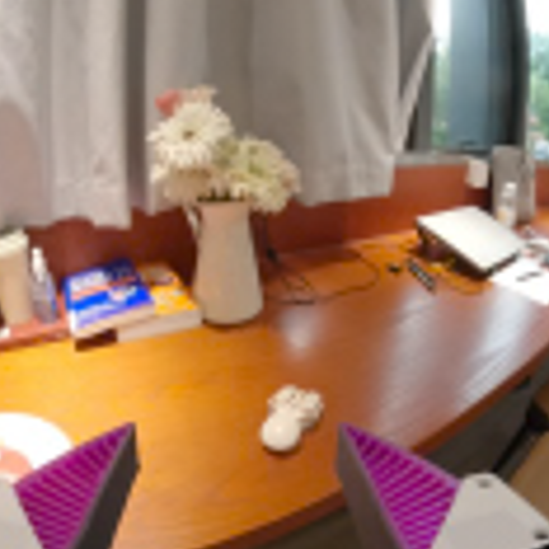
What's the range from the camera to pixel (58,546)?
A: 0.07 meters
B: 0.03 meters
A
How far does the brown wooden desk at (175,382) lie from the point of view of this shot?
A: 2.23 meters
B: 0.57 meters
C: 1.12 meters
B
Of the small white mouse at (288,419) and pixel (443,199), which has the smaller depth?
A: the small white mouse at (288,419)
B: pixel (443,199)
A
Which of pixel (429,307) or pixel (100,387) is the shorter distance from the camera?
A: pixel (100,387)
B: pixel (429,307)
A
How far does pixel (546,86) lie from the point of view of this shot?
A: 0.80 meters
B: 1.53 meters
C: 0.42 meters
B
